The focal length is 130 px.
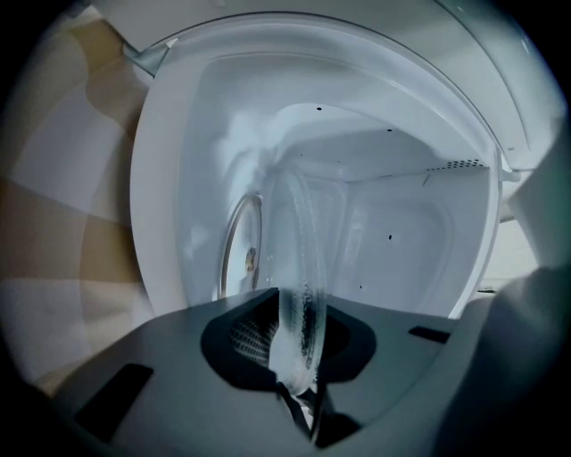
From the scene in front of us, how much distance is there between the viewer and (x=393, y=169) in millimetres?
131

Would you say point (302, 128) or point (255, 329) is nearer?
point (255, 329)

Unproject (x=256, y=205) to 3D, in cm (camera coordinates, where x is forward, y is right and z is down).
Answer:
(18.0, -3.9, -2.8)

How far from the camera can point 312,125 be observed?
0.345 ft

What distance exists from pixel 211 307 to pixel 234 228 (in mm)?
67

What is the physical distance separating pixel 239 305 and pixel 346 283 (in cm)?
26.2

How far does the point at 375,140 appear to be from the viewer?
10.2 centimetres

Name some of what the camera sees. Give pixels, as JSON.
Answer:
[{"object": "clear glass turntable plate", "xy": [299, 269]}]

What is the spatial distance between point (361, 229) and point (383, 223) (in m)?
0.057

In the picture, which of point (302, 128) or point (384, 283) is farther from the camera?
point (384, 283)

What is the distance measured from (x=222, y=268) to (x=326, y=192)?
0.258m

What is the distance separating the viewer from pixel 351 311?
0.200 ft

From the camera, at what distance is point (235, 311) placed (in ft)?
0.210

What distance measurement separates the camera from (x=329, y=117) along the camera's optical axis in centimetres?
8.7

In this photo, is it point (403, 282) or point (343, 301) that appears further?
point (403, 282)

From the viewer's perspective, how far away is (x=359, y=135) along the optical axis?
10.4 centimetres

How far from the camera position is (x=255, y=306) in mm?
73

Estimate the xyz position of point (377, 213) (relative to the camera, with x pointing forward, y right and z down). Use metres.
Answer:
(0.191, 0.148, -0.020)
